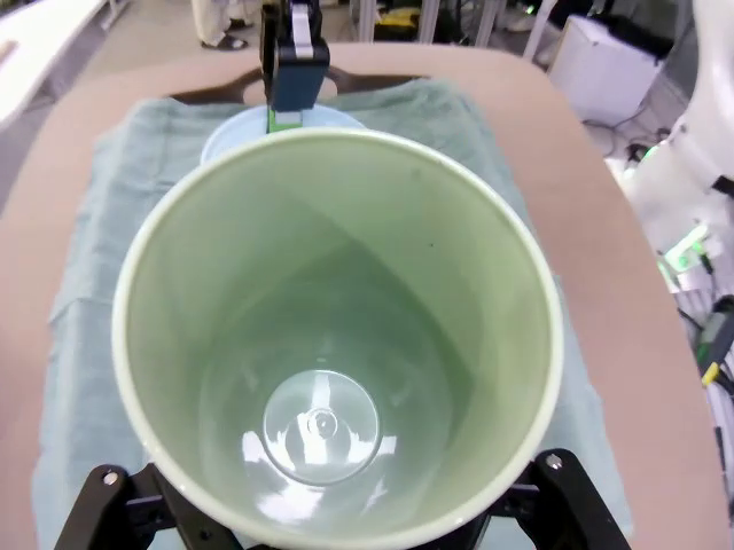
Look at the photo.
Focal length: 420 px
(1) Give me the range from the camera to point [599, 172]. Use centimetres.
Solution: Roughly 35.1 centimetres from the viewpoint.
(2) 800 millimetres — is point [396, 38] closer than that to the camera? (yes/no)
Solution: No.
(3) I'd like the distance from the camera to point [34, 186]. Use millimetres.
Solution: About 307 millimetres.
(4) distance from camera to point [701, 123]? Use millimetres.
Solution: 332 millimetres, roughly.
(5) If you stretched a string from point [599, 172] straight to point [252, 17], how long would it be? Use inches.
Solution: It's about 98.2 inches.
